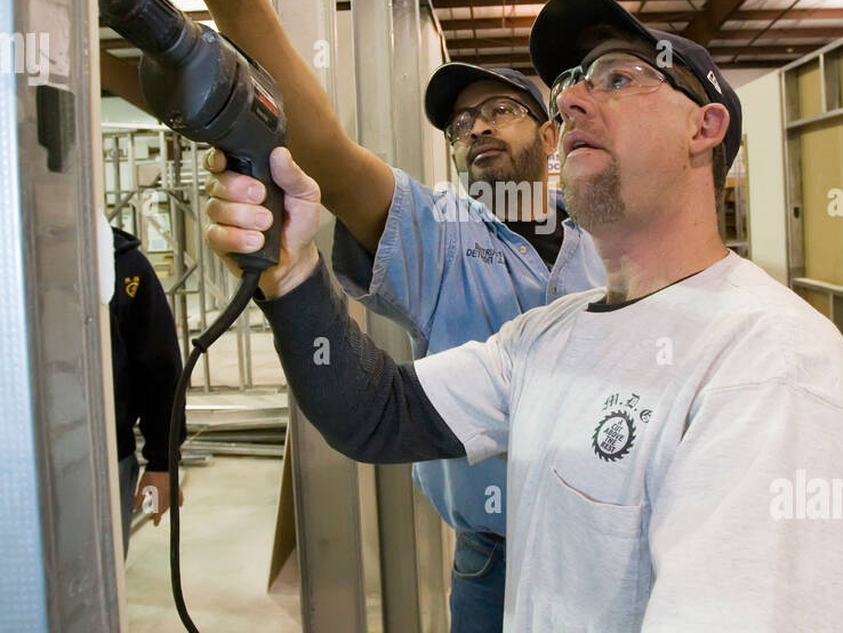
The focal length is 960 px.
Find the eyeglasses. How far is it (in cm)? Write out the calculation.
Location: (613, 78)
Edges: (553, 85), (684, 86)
Size in the image = sqrt((684 - 553)**2 + (86 - 85)**2) = 131 px
Physical size ~ 13.4 cm
Distance = focal length * physical size / size in the image = 960 * 13.4 / 131 = 98.2 cm
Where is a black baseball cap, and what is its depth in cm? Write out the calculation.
Location: (605, 9)
Edges: (540, 11), (740, 103)
Size in the image = sqrt((740 - 540)**2 + (103 - 11)**2) = 220 px
Physical size ~ 24.2 cm
Distance = focal length * physical size / size in the image = 960 * 24.2 / 220 = 105.6 cm
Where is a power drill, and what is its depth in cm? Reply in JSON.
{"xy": [202, 87], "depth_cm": 69.0}
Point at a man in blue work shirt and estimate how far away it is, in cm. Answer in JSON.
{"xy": [379, 200], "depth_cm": 117.3}
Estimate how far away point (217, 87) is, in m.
0.695
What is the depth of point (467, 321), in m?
1.285
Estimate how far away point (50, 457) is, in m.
0.472
